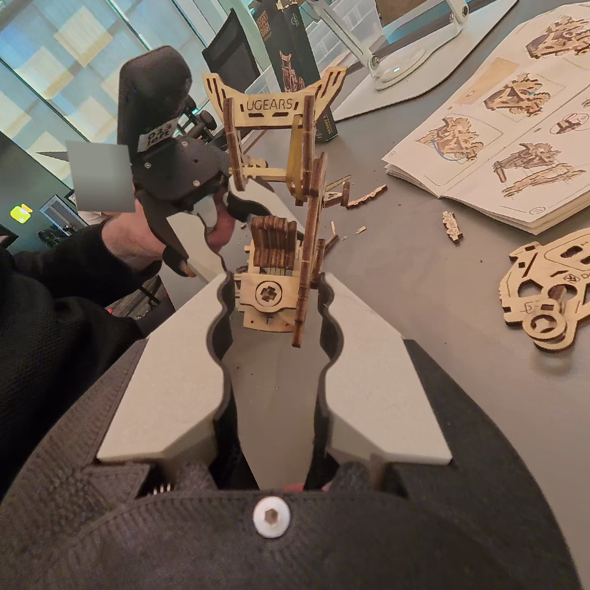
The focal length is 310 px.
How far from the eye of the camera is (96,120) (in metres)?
4.25

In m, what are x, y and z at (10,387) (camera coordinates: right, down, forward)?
(-0.181, 0.059, 0.181)

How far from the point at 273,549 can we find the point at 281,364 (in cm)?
18.4

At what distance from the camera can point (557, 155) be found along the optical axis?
189 millimetres

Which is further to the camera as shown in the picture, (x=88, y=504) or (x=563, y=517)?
(x=563, y=517)

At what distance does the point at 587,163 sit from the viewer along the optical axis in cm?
17.3

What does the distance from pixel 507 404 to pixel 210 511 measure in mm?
131

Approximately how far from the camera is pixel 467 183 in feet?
0.73

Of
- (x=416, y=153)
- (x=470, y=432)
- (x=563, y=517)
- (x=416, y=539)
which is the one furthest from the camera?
(x=416, y=153)

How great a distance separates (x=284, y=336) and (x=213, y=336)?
0.15 m

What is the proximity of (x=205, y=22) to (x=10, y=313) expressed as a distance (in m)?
5.88

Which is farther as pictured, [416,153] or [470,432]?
[416,153]

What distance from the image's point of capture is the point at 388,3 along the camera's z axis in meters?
3.00

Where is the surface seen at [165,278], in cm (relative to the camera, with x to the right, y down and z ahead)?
(-24.2, -2.8, 55.6)

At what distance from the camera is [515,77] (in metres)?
0.25

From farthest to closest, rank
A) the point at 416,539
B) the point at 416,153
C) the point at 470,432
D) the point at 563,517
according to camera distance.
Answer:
1. the point at 416,153
2. the point at 563,517
3. the point at 470,432
4. the point at 416,539

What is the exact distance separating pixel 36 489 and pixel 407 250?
0.22m

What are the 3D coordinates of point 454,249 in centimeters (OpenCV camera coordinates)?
(9.8, -2.8, 20.1)

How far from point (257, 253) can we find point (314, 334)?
0.10 m

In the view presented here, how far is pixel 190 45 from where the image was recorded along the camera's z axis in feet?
14.98

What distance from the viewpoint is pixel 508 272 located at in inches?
6.50

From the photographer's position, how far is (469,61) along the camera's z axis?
1.180 feet

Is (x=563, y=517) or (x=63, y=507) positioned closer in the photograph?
(x=63, y=507)
